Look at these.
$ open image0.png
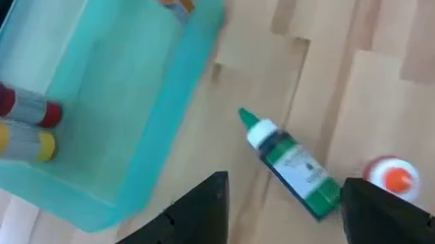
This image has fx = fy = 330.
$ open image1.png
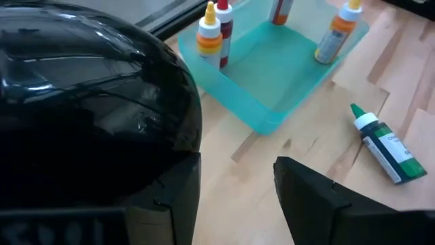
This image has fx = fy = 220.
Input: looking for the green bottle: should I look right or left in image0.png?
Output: right
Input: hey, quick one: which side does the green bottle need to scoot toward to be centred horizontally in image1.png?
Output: left
